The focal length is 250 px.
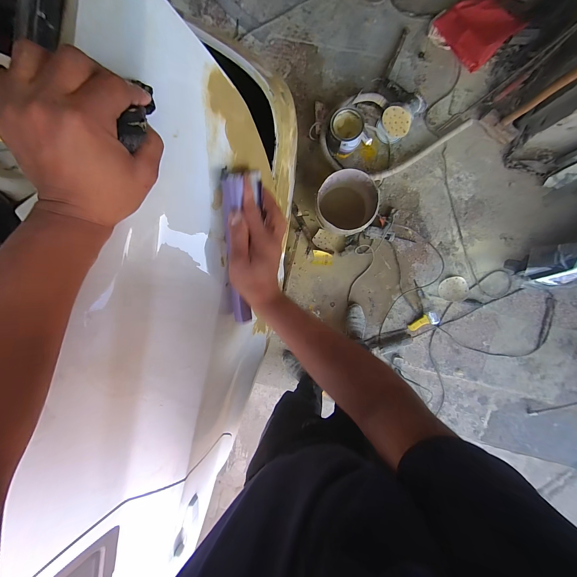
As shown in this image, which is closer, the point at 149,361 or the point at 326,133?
the point at 149,361

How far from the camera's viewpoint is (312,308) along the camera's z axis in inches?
54.05

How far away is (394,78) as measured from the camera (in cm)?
126.0

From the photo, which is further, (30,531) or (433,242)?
(433,242)

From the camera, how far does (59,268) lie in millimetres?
216

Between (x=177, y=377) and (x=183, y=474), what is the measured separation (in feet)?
0.785

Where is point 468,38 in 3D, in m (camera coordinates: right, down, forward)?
(0.854, -1.187, 1.201)

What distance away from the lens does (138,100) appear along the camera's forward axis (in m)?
0.234

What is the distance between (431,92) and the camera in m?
1.259

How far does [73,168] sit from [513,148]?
172.9 cm

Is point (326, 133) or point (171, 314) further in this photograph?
point (326, 133)

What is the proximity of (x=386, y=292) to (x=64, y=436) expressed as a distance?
1300 millimetres

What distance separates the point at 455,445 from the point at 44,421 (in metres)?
0.469

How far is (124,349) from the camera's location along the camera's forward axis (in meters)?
0.334

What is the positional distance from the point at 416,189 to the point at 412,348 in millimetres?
820

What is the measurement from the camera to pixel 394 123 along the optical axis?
1.208 m

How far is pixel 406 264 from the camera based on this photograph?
1.298m

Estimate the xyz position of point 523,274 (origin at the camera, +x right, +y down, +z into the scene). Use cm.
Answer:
(109.6, -6.3, 118.0)

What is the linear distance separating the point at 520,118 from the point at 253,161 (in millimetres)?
1561

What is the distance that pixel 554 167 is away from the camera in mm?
1190

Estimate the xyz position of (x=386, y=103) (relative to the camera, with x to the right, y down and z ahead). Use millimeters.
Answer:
(459, -867, 1184)

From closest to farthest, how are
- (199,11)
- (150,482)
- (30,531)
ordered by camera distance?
(30,531) → (150,482) → (199,11)

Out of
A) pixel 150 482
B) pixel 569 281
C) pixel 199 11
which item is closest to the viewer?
pixel 150 482
